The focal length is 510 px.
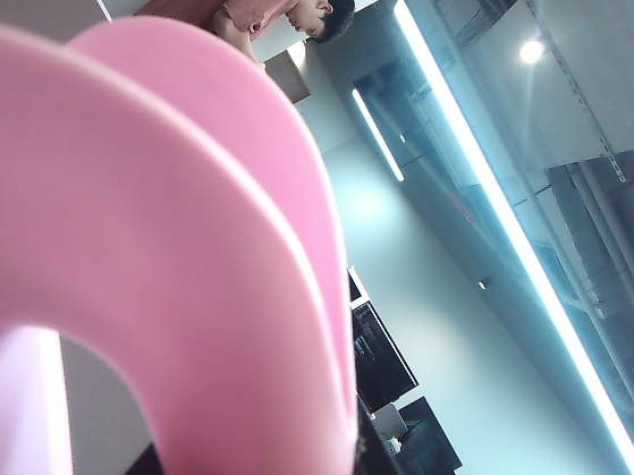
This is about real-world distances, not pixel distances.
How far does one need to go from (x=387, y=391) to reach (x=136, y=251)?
3895mm

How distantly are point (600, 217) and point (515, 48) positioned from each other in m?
1.294

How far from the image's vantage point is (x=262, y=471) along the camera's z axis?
75mm

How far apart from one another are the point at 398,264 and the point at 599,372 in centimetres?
197.6

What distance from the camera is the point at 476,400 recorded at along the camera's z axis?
477.9cm

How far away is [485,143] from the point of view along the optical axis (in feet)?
13.159

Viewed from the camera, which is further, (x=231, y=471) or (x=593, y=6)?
(x=593, y=6)

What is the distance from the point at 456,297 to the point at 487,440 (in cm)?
131.7

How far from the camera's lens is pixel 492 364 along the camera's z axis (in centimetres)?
491.3

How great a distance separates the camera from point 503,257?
4.916 metres

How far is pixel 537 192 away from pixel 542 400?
209.5 cm

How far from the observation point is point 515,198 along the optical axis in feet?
13.378

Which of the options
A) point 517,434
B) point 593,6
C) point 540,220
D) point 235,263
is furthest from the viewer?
point 517,434

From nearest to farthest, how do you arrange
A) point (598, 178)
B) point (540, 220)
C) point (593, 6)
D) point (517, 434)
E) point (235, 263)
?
point (235, 263), point (593, 6), point (598, 178), point (540, 220), point (517, 434)

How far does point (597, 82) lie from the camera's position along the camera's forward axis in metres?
2.742

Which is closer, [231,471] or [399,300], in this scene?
[231,471]

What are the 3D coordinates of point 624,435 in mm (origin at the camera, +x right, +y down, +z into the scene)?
(2434, 1571, 4097)

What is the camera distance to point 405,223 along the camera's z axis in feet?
17.763

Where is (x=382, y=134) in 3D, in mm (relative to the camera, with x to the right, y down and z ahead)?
(720, -1129, 5603)

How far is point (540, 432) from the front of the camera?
4.691 m

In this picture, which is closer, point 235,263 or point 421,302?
point 235,263

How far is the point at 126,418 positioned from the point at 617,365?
4.257m

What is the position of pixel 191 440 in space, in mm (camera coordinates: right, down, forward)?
(-18, 30, 77)
